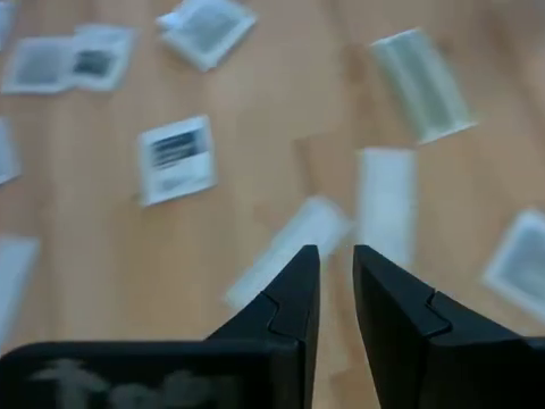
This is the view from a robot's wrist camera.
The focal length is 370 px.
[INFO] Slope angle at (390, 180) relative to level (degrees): 0 degrees
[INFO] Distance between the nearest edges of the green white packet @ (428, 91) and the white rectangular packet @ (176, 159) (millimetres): 130 millimetres
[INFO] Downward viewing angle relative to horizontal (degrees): 73 degrees
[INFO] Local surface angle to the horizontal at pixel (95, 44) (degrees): 1 degree
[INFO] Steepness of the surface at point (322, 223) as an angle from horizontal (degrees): 0 degrees
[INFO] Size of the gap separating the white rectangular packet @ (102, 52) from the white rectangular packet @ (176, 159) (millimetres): 51 millimetres
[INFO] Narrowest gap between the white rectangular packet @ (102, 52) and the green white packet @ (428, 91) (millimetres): 188 millimetres
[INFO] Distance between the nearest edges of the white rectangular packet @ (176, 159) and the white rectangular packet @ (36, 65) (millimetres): 81 millimetres
